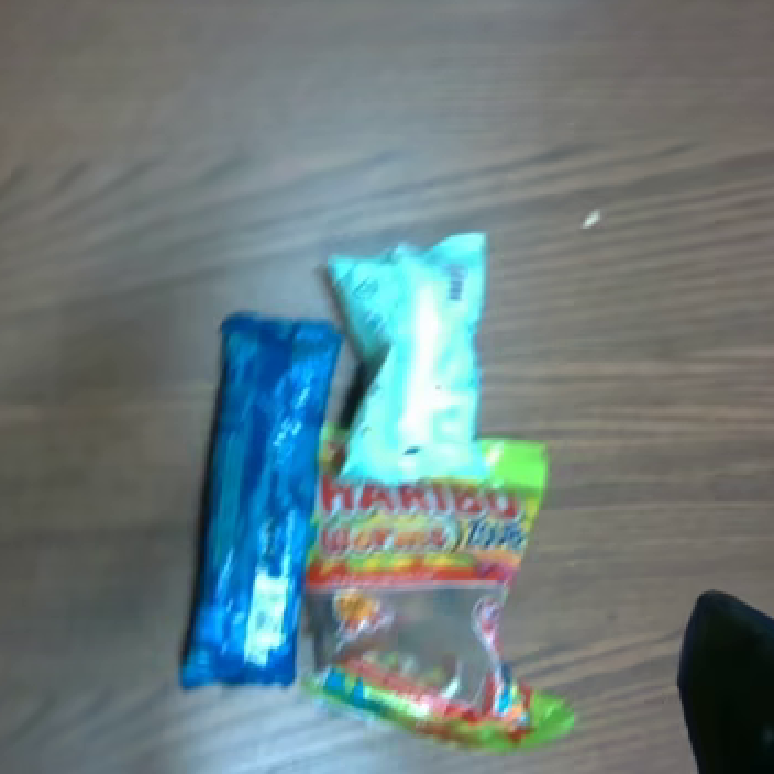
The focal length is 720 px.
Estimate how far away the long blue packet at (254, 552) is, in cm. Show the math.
Real size: about 18.9 cm
Edge pixels: (239, 682), (283, 322)
Size in pixels = sqrt((283 - 239)^2 + (682 - 322)^2) = 363 px
Depth = focal length * real size / size in pixels = 720 * 18.9 / 363 = 37.5 cm
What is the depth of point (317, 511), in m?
0.370
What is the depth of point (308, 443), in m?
0.366
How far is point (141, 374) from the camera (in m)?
0.380
